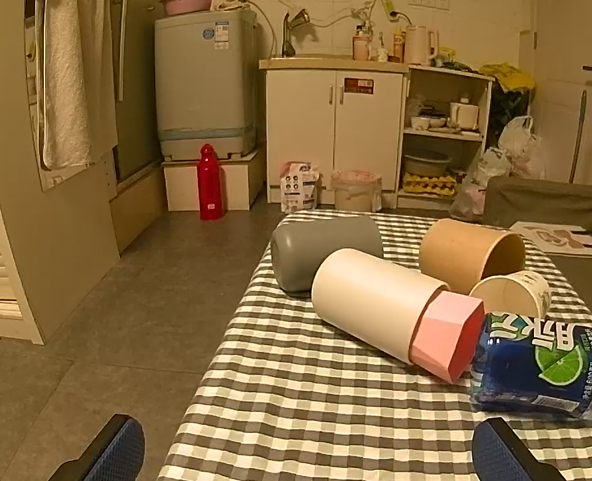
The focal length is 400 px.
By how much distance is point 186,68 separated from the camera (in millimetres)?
1827

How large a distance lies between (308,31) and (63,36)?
1.523m

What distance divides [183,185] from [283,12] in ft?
3.935

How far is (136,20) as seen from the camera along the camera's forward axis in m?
1.635

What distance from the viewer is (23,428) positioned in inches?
30.03

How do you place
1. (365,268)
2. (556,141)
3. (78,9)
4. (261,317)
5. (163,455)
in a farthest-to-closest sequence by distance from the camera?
(556,141) → (78,9) → (163,455) → (261,317) → (365,268)

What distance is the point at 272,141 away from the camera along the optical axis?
2.069 metres

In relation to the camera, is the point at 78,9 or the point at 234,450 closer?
the point at 234,450

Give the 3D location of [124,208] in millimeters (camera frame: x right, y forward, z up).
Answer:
(-772, 1699, 163)

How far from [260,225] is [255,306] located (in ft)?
5.175

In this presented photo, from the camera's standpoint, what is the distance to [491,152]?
1971mm

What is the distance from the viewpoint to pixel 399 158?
6.681 feet

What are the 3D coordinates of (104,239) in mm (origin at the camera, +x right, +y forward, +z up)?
(-770, 1488, 26)

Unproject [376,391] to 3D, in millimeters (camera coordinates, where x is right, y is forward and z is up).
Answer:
(59, 274, -110)

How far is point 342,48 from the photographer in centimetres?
218.0

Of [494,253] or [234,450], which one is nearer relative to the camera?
[234,450]

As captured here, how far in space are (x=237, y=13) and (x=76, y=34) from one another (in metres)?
0.896

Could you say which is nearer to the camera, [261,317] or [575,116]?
[261,317]

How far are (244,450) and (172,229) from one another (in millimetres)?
1790

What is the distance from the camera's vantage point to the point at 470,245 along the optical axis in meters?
0.352

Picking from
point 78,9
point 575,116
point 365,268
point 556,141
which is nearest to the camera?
point 365,268

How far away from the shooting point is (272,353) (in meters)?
0.313

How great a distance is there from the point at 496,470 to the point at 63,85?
4.547ft
